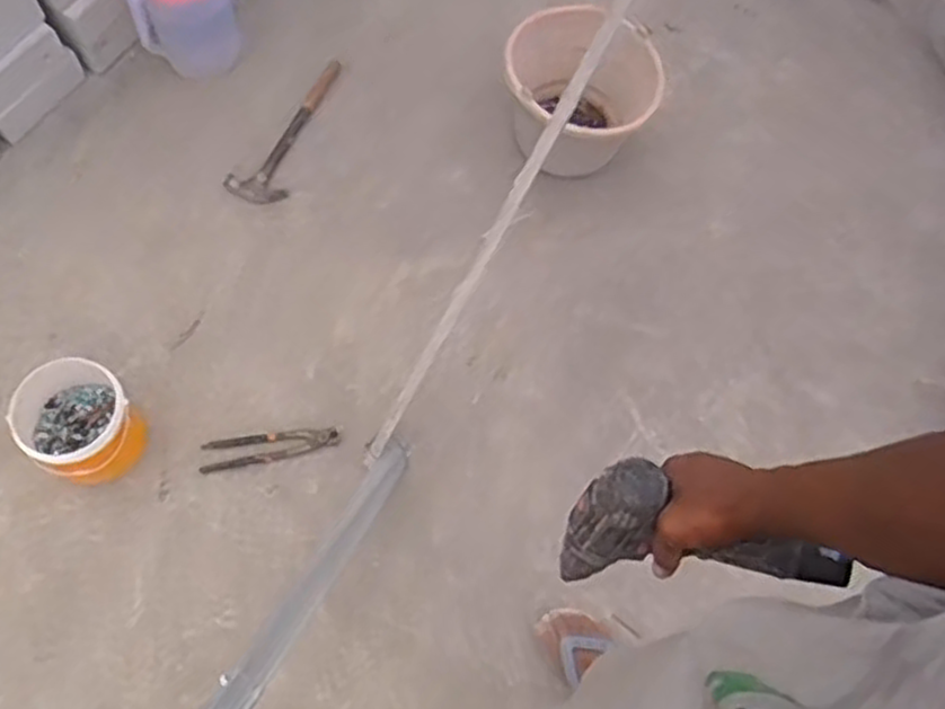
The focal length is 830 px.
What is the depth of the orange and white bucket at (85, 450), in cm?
126.5
